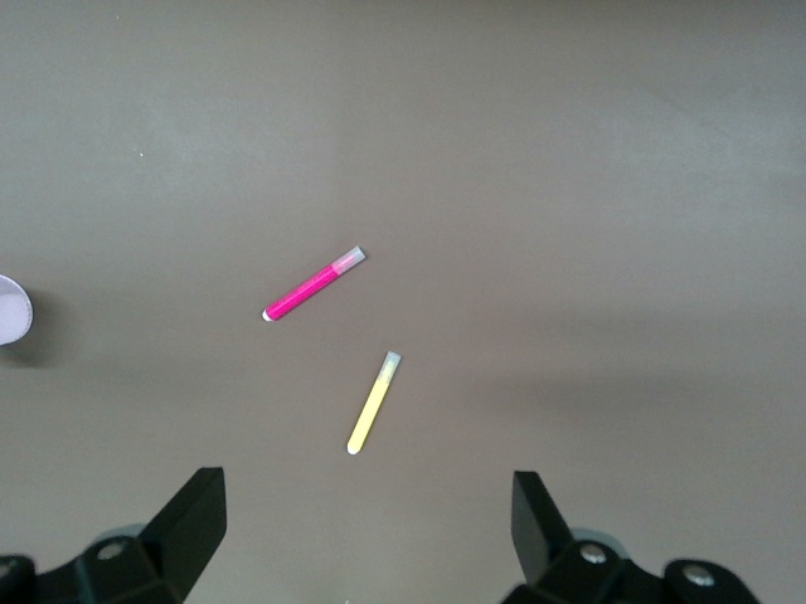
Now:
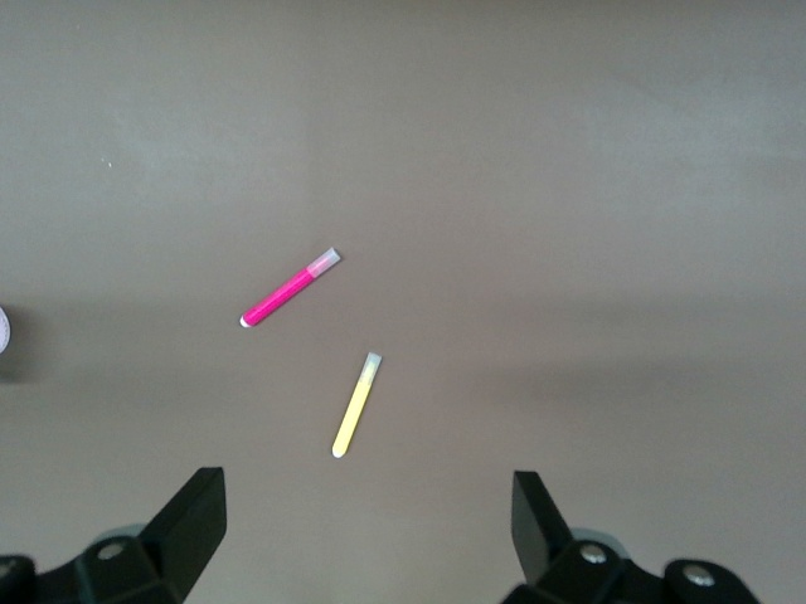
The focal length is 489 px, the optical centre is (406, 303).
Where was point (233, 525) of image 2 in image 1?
[244, 520]
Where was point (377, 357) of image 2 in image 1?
[396, 356]
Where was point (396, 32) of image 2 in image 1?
[431, 36]
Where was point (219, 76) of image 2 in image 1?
[255, 71]
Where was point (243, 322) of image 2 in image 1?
[265, 316]
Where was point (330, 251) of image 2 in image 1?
[355, 249]
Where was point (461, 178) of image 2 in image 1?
[489, 182]
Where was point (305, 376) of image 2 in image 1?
[324, 373]
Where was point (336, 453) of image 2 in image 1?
[351, 450]
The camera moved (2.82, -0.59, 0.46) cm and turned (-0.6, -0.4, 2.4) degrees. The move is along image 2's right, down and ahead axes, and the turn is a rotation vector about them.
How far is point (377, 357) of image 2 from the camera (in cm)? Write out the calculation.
In image 1: (396, 356)
Lens distortion: small
Corrected for the turn = (396, 356) rotated by (0.6, 0.4, -2.4) degrees = (402, 351)
Parallax in x = 402 - 377 = 25 px
Pixels from centre = 402 - 406 = -4 px
Depth = (focal length × move right - pixels from centre × move ahead) / parallax = (489 × 2.82 - (-4) × 0.46) / 25 = (1378.98 - (-1.84)) / 25 = 1380.82 / 25 = 55.2 cm
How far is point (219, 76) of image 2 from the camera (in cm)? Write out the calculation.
In image 1: (255, 71)
Lens distortion: small
Corrected for the turn = (255, 71) rotated by (0.6, 0.4, -2.4) degrees = (248, 72)
Parallax in x = 248 - 219 = 29 px
Pixels from centre = 248 - 406 = -158 px
Depth = (focal length × move right - pixels from centre × move ahead) / parallax = (489 × 2.82 - (-158) × 0.46) / 29 = (1378.98 - (-72.68)) / 29 = 1451.66 / 29 = 50.1 cm
